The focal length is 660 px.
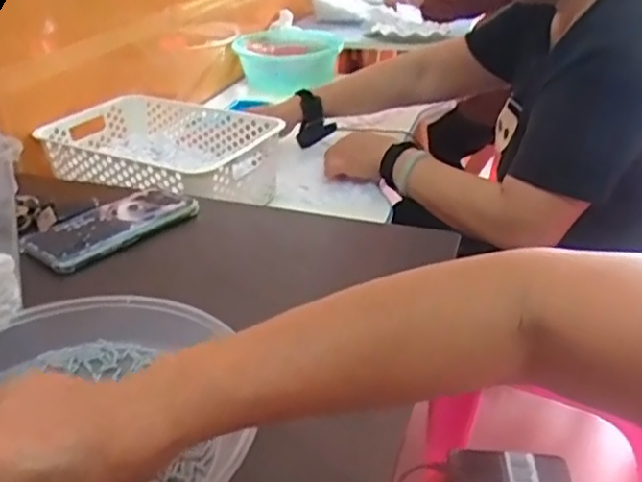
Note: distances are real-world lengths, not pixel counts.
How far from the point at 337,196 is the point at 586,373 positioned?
70.6 cm

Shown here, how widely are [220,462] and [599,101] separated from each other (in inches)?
38.12

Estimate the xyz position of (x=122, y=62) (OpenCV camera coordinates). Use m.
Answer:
(-0.463, -0.415, 1.536)

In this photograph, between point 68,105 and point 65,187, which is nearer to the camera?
point 65,187

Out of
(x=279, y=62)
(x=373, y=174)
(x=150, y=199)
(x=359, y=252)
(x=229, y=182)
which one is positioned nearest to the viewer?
(x=359, y=252)

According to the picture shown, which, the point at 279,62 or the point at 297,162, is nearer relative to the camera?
the point at 297,162

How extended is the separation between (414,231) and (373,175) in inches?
15.60

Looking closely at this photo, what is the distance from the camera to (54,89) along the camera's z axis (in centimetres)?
152.3

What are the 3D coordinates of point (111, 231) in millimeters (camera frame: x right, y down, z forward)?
(-206, -9, 647)

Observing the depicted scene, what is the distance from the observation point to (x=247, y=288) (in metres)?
0.578

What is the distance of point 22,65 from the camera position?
59.43 inches

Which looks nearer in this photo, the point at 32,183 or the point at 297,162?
the point at 32,183

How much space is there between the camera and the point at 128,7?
158.5 centimetres

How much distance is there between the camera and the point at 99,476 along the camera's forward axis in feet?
1.001

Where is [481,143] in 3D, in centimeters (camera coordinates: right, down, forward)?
(45.0, -27.3, 184.9)

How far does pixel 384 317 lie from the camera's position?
0.323m

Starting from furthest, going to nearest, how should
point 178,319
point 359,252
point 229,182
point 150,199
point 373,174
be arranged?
1. point 373,174
2. point 229,182
3. point 150,199
4. point 359,252
5. point 178,319

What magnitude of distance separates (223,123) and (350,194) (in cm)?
22.5

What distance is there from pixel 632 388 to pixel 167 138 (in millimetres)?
888

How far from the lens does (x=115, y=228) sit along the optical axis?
653 millimetres

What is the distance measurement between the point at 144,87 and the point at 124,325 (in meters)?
1.179

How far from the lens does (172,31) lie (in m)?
1.752

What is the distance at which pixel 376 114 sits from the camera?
1285 millimetres
